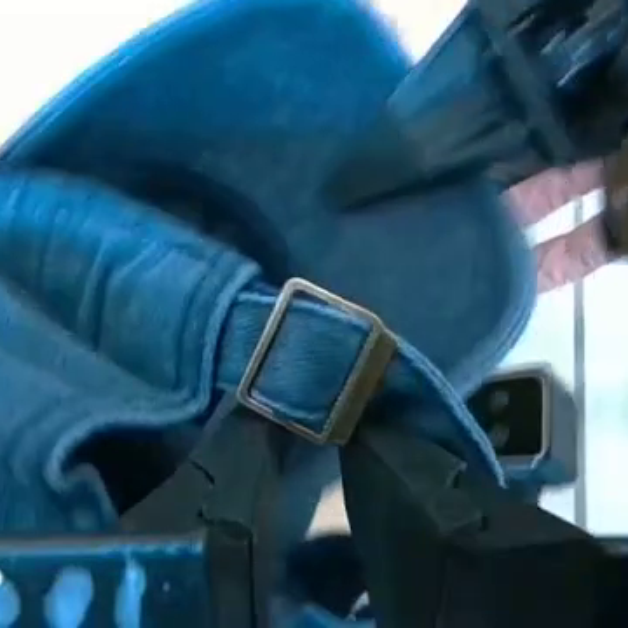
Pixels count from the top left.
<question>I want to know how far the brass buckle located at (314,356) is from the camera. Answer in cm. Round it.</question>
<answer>Estimated at 10 centimetres.</answer>
